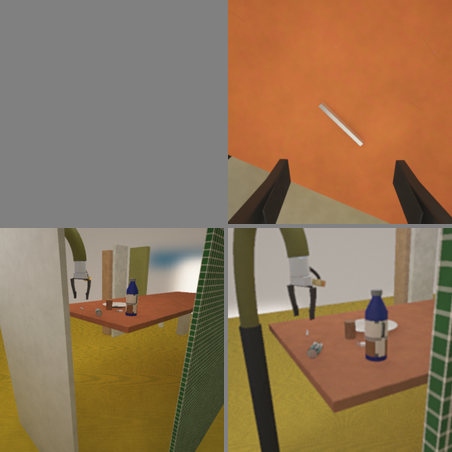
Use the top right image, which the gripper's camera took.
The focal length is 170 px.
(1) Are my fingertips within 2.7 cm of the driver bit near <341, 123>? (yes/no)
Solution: No
